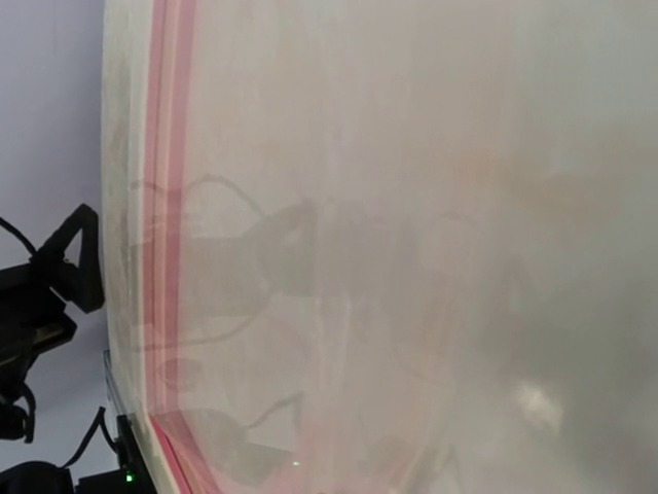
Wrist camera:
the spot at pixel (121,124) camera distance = 41.9 centimetres
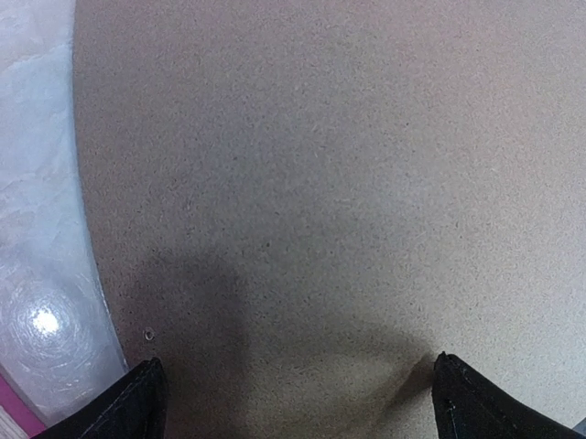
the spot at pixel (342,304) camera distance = 9.9 centimetres
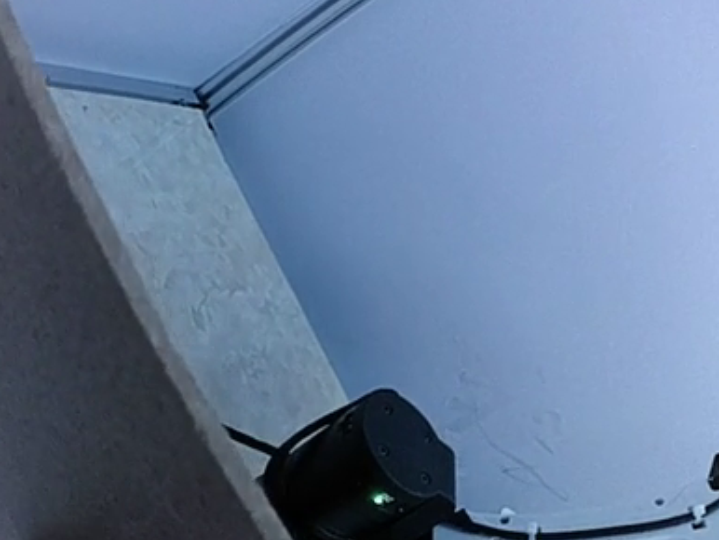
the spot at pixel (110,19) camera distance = 53.8 centimetres
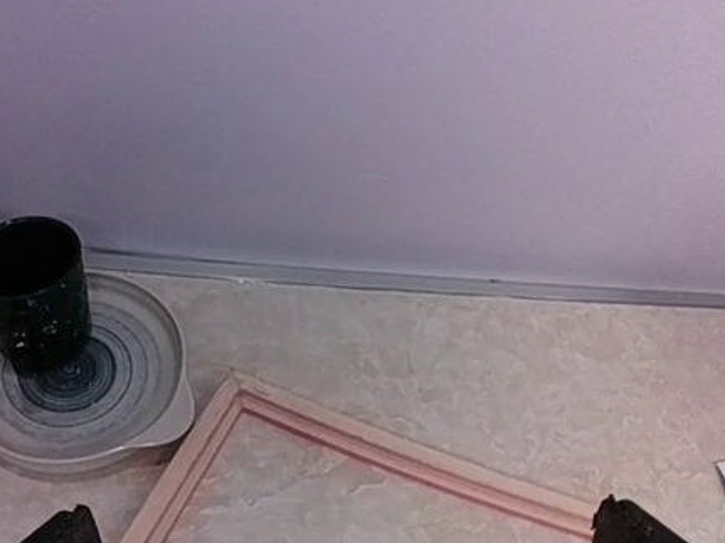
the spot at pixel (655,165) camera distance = 53.8 centimetres
